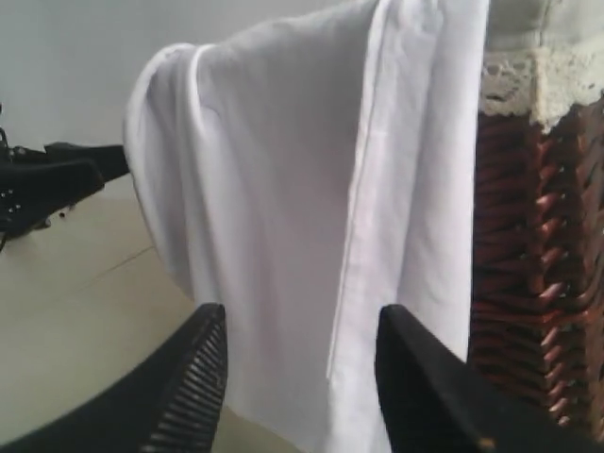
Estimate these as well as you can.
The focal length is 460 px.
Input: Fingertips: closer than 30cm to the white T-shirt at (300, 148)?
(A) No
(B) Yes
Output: B
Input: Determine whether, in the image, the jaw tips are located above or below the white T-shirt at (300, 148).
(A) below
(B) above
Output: A
